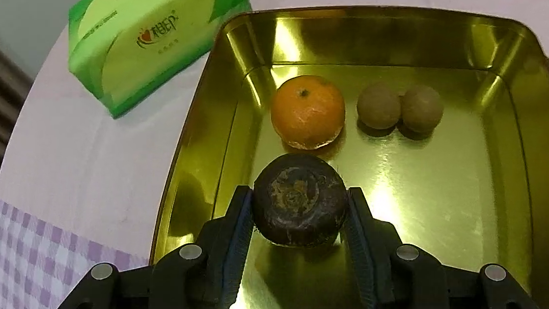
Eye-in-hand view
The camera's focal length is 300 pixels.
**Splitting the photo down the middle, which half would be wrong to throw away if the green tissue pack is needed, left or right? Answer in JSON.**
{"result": "left"}

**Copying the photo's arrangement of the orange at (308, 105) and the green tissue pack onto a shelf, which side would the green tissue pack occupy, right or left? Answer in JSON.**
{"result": "left"}

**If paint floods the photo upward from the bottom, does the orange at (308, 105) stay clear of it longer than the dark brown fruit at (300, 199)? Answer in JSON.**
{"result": "yes"}

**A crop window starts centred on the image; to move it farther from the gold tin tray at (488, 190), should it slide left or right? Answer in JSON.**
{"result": "left"}

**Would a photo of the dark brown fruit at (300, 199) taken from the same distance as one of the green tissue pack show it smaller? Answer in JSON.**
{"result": "yes"}

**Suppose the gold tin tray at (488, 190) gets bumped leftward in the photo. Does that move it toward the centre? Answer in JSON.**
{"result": "yes"}

